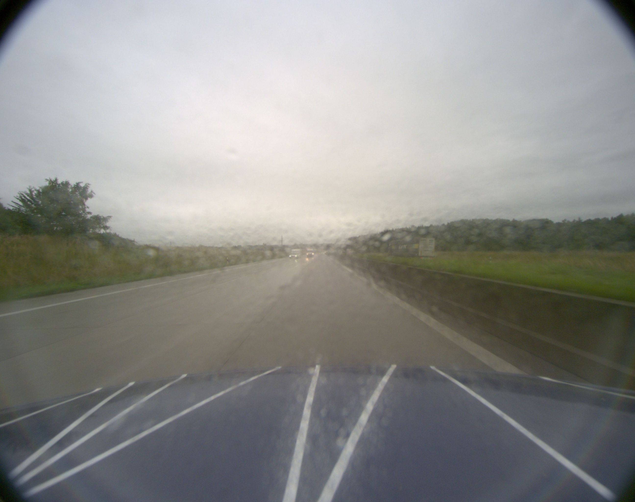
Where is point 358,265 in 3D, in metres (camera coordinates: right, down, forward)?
(3.18, 0.97, 18.10)

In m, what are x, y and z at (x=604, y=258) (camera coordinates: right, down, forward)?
(28.22, 0.48, 21.99)

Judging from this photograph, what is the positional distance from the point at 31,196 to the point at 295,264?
3662 centimetres

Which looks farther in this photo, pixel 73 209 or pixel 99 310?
pixel 73 209

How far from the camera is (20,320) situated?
621cm

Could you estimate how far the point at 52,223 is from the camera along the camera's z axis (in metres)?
30.0

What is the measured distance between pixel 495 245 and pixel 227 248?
6012 cm

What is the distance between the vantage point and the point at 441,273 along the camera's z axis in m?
6.22

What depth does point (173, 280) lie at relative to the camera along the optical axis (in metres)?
14.7

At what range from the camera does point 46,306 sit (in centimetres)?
797

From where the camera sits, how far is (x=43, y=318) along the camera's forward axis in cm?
636

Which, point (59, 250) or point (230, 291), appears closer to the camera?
point (230, 291)

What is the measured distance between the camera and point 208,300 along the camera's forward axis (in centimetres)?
823

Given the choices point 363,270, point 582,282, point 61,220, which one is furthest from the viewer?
point 61,220

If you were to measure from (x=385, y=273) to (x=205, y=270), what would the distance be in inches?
743

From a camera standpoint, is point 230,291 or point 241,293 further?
point 230,291

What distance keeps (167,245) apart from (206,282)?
19.7 meters

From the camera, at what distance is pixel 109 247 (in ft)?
65.9

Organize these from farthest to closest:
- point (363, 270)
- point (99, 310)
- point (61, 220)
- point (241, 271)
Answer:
point (61, 220) → point (241, 271) → point (363, 270) → point (99, 310)

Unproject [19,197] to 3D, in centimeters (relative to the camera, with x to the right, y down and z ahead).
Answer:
(-3940, -739, 2938)

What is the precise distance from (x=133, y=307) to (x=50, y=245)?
15322 mm

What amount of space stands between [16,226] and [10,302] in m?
28.2

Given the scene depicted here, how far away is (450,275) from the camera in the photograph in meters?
5.88
